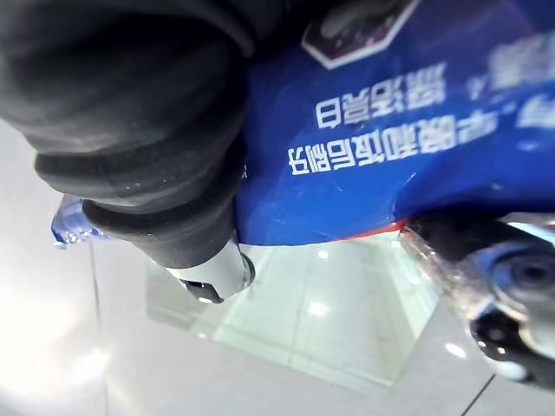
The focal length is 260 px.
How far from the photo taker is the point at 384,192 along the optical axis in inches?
3.01

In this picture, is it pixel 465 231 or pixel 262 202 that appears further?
pixel 262 202

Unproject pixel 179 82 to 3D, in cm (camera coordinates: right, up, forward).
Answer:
(-1.7, 2.5, 4.9)

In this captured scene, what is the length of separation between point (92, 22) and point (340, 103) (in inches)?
2.13

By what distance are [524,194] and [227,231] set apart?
8.5 cm

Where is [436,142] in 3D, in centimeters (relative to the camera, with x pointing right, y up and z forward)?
(4.2, 1.9, 6.6)

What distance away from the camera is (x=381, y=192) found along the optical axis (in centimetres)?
7.7

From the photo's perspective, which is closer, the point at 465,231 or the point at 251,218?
the point at 465,231

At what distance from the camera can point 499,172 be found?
0.208 ft

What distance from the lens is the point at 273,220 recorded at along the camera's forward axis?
0.317 feet

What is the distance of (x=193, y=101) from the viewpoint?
0.175ft

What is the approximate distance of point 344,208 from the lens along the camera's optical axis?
8.3cm

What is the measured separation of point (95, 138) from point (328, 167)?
5.7 centimetres

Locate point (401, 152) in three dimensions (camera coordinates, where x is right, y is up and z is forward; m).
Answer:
(0.035, 0.017, 0.070)

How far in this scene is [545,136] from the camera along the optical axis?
57mm

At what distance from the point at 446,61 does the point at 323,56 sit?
27mm

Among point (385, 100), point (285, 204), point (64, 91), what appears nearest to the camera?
point (64, 91)

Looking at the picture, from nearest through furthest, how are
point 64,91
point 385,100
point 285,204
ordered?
point 64,91 < point 385,100 < point 285,204

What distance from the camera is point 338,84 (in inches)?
2.62

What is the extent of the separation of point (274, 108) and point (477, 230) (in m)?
0.061

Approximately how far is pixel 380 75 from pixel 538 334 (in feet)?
0.209

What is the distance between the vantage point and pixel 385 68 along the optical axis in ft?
0.203

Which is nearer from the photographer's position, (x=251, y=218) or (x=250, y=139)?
(x=250, y=139)
